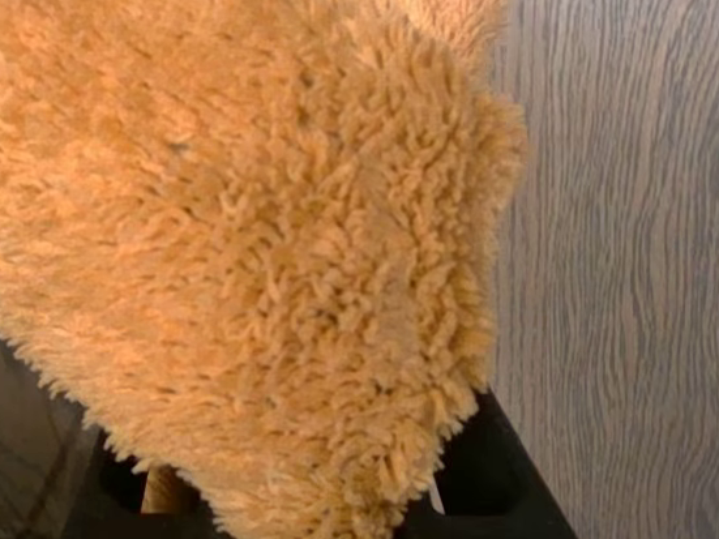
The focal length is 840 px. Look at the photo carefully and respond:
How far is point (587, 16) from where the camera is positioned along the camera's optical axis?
0.453m

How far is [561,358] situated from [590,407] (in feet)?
0.139

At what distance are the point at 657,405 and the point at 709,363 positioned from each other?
0.039 m

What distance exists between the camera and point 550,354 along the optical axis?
0.529 meters

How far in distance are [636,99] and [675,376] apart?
0.588 feet

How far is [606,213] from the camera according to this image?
498 millimetres

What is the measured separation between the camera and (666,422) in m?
0.563

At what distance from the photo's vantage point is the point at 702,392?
55.9 cm

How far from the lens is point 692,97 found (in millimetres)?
479

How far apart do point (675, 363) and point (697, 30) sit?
7.78 inches

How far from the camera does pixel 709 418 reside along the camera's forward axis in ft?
1.863

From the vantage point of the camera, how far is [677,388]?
0.555 metres

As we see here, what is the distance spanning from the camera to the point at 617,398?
0.550m

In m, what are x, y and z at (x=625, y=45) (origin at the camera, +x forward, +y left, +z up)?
(0.462, -0.133, 0.116)

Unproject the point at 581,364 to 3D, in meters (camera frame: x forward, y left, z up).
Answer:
(0.536, -0.130, -0.057)

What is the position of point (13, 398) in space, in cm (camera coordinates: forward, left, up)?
(48.9, 21.4, -7.9)
